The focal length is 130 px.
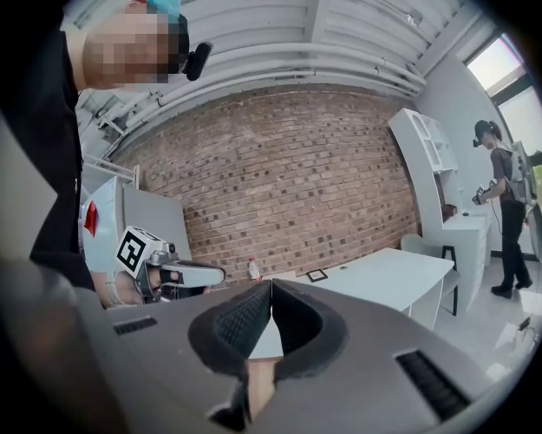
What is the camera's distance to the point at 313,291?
8.4 centimetres

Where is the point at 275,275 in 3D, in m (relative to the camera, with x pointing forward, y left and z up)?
(0.909, -0.031, -0.428)

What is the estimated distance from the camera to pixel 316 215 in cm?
95.9

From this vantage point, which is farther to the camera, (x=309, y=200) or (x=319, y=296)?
(x=309, y=200)

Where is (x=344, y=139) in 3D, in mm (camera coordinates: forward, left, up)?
(988, -664, 703)

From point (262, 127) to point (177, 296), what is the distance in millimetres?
1238

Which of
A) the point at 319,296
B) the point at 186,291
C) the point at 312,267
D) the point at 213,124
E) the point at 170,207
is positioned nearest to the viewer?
the point at 319,296

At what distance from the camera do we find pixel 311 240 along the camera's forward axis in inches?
37.41

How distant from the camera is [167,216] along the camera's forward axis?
0.730 meters

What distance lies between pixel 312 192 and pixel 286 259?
54.5cm

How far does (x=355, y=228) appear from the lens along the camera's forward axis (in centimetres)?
94.7

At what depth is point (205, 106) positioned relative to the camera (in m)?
1.034

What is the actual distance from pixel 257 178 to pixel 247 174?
0.085 metres

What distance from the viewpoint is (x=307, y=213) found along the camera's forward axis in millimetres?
961

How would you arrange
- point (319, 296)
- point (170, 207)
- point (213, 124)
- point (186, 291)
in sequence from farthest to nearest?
1. point (213, 124)
2. point (170, 207)
3. point (186, 291)
4. point (319, 296)

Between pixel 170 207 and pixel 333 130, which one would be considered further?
pixel 333 130

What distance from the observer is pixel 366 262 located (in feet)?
2.646

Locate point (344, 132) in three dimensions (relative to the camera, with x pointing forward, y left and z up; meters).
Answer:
(0.992, -0.680, 0.784)

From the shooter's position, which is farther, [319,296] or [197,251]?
[197,251]

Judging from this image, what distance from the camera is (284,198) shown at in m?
0.971

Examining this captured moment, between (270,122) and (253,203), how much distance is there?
0.737 metres

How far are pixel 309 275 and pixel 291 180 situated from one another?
2.376 feet

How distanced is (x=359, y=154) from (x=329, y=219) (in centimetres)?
68.0
